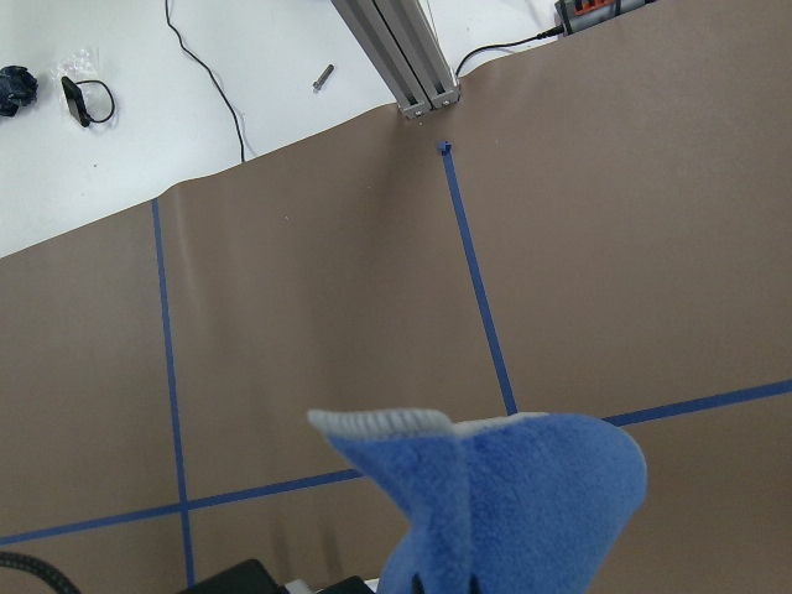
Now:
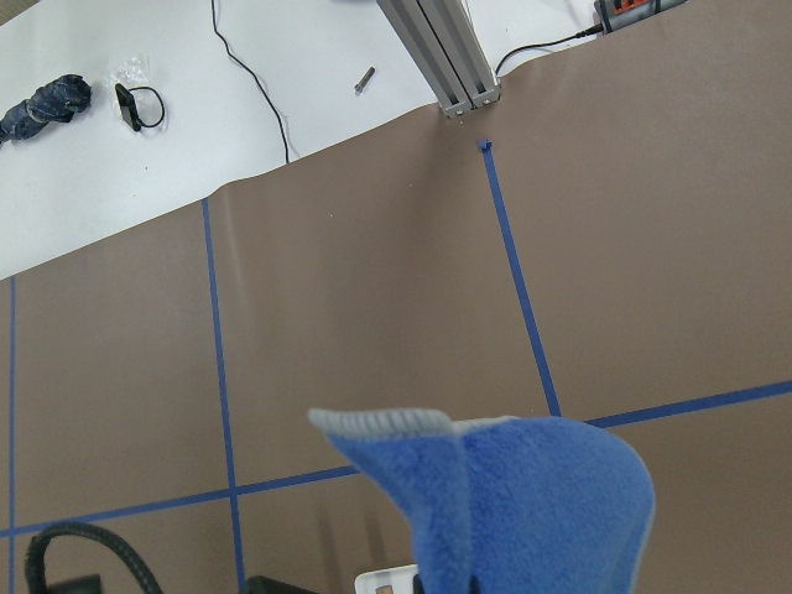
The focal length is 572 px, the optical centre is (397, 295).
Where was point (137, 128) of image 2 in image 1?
[86, 123]
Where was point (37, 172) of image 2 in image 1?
out of view
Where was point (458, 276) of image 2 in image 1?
[417, 282]
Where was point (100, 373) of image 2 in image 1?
[44, 382]
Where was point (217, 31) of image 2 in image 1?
[170, 23]
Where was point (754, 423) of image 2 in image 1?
[711, 432]
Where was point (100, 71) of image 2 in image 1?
[46, 63]
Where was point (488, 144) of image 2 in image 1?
[447, 146]
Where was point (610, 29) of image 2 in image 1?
[571, 30]
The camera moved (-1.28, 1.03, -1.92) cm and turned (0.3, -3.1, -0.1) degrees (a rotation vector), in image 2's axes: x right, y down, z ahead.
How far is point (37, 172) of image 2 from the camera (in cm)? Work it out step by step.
Match in image 1: out of view, so can't triangulate
Depth by eye ≈ 114.1 cm
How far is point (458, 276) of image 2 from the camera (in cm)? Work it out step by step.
Match in image 1: (417, 282)
Lens distortion: small
With the camera's turn undone = (417, 282) rotated by (-0.3, 3.1, 0.1) degrees = (448, 285)
Shift in x = 448 − 458 = -10 px
Pixels from centre = 448 − 397 = 51 px
Depth = (focal length × move right − pixels from centre × move ahead) / shift = (572 × (-1.28) − 51 × (-1.92)) / (-10) = (-732.16 − (-97.92)) / (-10) = -634.24 / (-10) = 63.4 cm
